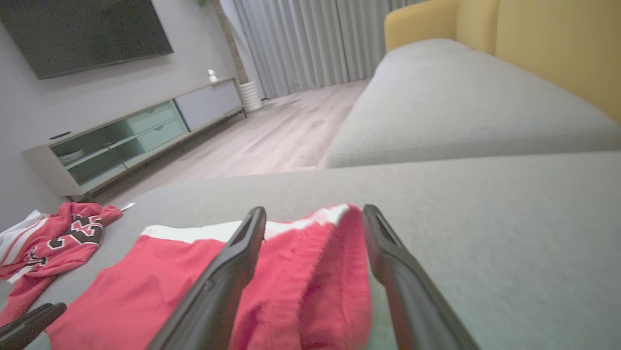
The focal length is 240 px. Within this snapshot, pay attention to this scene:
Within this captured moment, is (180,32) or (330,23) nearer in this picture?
(180,32)

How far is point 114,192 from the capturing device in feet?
6.007

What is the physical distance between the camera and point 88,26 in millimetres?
1715

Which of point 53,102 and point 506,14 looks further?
point 53,102

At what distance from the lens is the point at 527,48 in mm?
780

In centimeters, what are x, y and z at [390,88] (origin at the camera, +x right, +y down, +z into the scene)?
(27.4, -36.7, 81.8)

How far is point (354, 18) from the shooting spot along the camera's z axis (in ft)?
9.921

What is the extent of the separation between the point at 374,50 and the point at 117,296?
3703 mm

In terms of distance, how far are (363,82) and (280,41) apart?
1427 mm

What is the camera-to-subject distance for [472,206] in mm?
228

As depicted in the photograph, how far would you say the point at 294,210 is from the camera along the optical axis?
0.299 m

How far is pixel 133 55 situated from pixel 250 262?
2.768 metres

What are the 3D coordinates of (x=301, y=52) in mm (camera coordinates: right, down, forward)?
(-137, -2087, 3471)

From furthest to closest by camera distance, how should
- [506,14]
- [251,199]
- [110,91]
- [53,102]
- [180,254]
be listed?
[110,91] → [53,102] → [506,14] → [251,199] → [180,254]

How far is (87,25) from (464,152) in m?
2.657

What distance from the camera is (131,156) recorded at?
73.68 inches

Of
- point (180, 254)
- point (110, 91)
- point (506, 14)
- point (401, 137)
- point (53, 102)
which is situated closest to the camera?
point (180, 254)

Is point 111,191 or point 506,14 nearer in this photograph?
point 506,14

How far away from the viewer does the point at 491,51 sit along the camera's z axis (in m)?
1.186

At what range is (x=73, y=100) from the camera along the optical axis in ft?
5.514

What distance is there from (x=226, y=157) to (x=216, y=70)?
1.688 metres

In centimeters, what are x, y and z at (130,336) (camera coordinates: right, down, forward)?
(-13.8, 10.8, 17.7)

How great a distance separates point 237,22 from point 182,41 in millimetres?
1301
